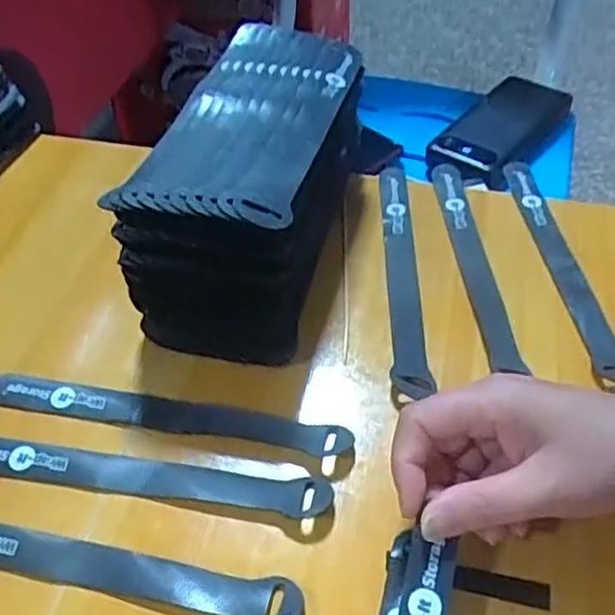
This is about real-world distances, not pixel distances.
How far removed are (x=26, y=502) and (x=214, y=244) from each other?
0.527 feet

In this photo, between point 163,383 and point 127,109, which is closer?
point 163,383

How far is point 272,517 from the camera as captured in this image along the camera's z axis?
0.322 metres

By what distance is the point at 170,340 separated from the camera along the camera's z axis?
394mm

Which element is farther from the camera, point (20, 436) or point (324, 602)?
point (20, 436)

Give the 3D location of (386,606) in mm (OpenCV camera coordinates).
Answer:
(34, 131, 298)

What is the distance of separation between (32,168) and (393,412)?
0.348m

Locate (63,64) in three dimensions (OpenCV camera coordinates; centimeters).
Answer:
(-48.3, -48.2, 134.9)

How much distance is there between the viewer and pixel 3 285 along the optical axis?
44.2 cm

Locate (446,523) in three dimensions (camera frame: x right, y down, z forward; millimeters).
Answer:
(57, 89, 280)

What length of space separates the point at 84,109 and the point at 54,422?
3.929 ft

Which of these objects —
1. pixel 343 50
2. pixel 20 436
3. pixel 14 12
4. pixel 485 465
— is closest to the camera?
pixel 485 465

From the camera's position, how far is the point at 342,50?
0.476m

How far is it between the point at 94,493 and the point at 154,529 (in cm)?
4.0

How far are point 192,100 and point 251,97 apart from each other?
3.7 centimetres

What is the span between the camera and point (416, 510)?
0.292 m

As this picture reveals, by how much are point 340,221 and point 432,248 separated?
0.078 m

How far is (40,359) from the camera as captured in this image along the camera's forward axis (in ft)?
1.336

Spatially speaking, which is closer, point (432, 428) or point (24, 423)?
point (432, 428)

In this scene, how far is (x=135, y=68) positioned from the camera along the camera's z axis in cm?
133.8

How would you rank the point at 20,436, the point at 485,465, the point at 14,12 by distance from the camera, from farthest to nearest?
the point at 14,12 > the point at 20,436 > the point at 485,465

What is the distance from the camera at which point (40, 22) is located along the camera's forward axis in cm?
129.2

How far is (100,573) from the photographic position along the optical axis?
1.027 feet
